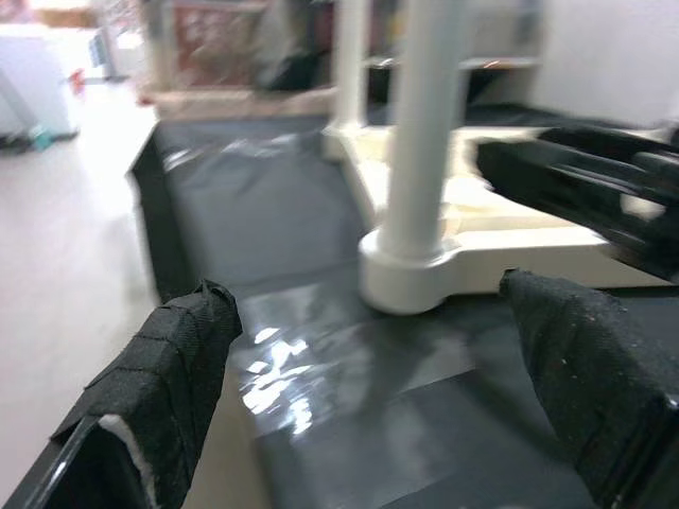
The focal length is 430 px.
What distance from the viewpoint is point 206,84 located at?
0.996 metres

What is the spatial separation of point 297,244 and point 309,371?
13.3 centimetres

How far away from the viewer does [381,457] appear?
164 mm

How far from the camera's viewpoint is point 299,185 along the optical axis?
0.443m

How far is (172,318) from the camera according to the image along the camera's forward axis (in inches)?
3.15

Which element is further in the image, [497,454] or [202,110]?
[202,110]

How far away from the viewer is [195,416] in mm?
78

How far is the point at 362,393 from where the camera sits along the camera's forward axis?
0.632 ft

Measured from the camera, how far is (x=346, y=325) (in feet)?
0.771

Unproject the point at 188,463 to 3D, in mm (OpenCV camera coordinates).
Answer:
(-27, 36, 75)

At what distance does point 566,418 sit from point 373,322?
0.160 meters

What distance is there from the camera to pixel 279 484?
156 millimetres

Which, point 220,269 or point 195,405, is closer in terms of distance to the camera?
point 195,405

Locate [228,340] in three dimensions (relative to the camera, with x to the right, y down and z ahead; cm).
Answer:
(-2.6, 1.9, 9.5)

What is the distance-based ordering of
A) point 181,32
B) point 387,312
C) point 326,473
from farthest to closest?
point 181,32, point 387,312, point 326,473

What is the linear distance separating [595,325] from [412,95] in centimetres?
18.4

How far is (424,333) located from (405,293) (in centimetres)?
2.5

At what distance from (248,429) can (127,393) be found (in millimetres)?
123

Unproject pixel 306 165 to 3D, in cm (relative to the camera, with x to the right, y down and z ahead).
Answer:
(-4.6, -10.2, 50.0)

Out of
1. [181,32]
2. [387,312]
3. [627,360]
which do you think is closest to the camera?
[627,360]

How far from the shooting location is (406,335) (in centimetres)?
23.0

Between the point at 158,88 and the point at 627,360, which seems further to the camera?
the point at 158,88

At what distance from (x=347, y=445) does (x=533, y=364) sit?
102mm
